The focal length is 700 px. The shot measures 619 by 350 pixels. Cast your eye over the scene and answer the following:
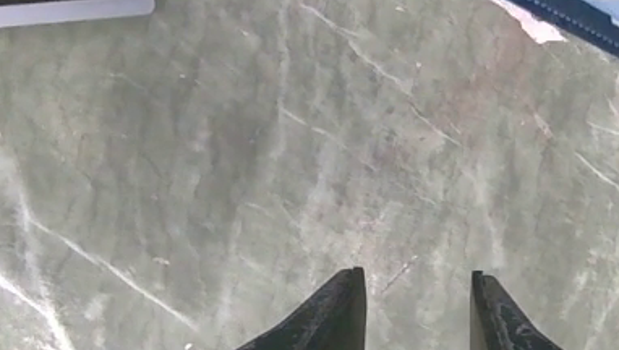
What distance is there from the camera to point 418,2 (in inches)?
9.39

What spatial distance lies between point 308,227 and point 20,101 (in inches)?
3.63

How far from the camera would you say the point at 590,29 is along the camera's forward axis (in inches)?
9.88

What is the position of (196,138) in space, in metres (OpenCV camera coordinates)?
(-0.034, -0.011, 0.229)

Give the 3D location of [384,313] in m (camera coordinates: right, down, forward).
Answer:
(0.027, 0.049, 0.248)

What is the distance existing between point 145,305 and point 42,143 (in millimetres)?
57

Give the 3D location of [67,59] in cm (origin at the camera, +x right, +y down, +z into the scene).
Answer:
(-6.8, -3.3, 22.0)

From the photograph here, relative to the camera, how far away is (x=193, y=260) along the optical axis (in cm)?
23.3

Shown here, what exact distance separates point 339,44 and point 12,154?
0.102 m

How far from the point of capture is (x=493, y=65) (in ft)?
0.809

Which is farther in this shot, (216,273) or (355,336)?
(216,273)

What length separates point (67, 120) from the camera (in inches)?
8.74

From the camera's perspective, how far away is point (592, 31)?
0.825ft

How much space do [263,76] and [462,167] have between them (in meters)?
0.076

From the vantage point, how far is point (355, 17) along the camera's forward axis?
0.770 ft

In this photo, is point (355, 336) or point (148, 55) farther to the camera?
point (148, 55)

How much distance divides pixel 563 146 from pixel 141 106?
14.9 cm

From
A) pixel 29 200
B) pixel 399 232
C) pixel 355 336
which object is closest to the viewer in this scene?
pixel 355 336

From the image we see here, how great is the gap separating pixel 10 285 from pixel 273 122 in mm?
91

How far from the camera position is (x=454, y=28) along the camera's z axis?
0.794 feet

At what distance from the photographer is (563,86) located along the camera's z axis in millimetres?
253

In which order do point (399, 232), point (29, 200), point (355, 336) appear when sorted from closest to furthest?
point (355, 336), point (29, 200), point (399, 232)
